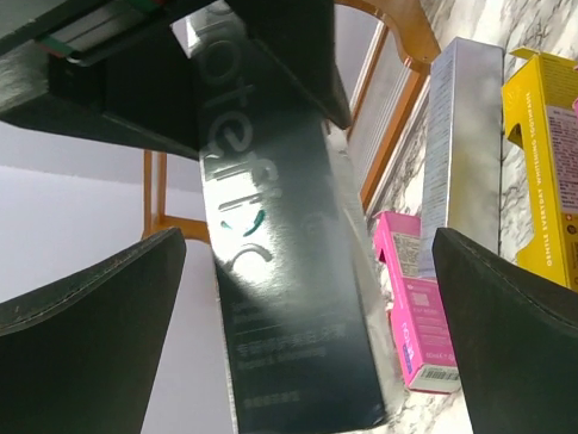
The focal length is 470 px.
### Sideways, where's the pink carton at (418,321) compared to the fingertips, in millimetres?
right by 74 millimetres

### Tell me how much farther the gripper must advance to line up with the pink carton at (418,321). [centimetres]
about 5.1 centimetres

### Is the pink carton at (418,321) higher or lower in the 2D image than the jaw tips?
lower

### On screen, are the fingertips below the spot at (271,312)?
no

